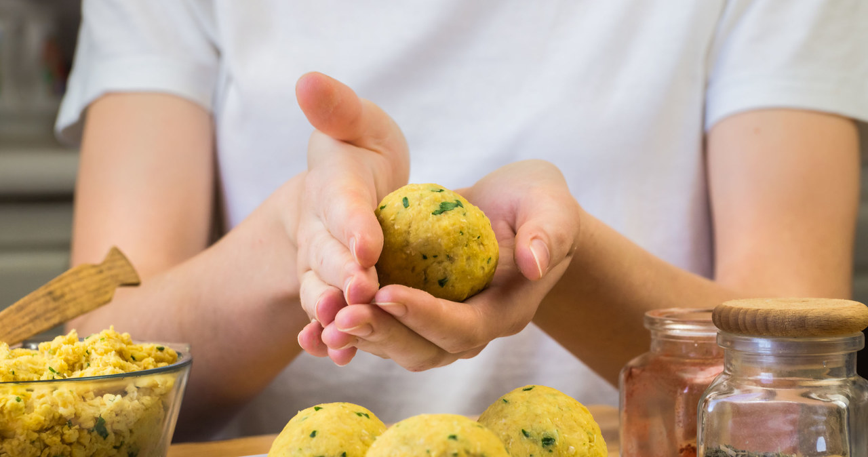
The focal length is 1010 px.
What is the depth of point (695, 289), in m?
0.619
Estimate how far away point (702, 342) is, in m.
0.449
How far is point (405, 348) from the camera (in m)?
0.396
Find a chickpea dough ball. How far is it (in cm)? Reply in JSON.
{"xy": [436, 242], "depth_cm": 42.3}
